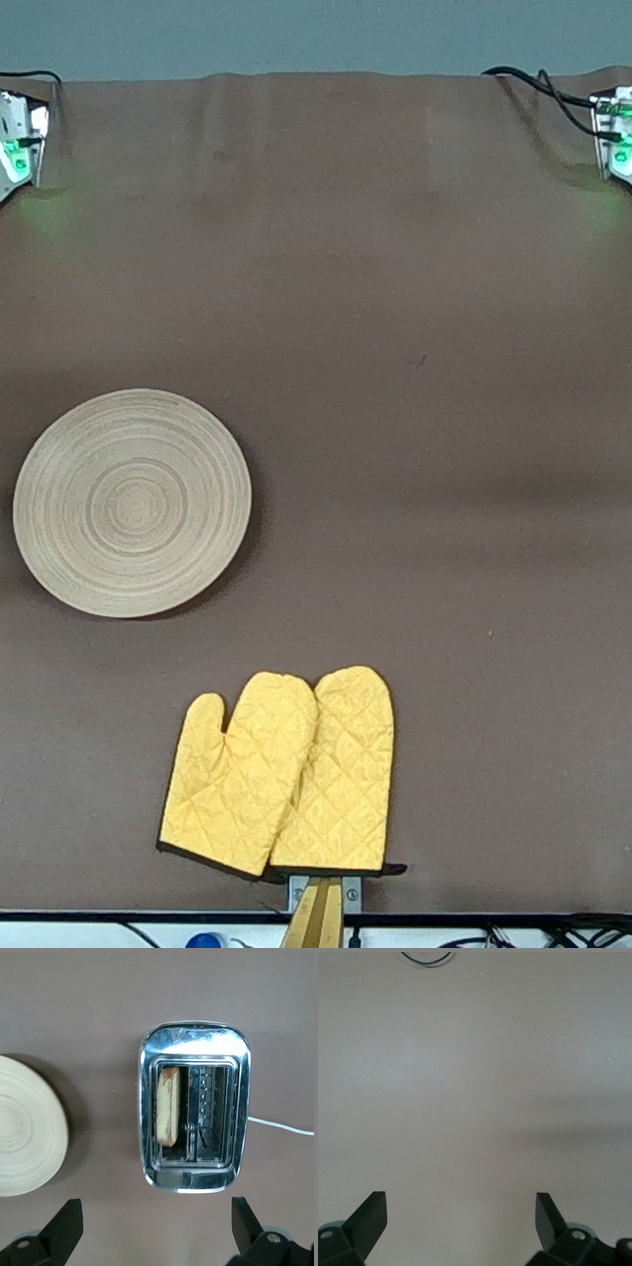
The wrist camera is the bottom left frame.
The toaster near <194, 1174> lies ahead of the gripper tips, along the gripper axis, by 205 mm.
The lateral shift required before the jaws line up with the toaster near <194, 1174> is 43 mm to the right.
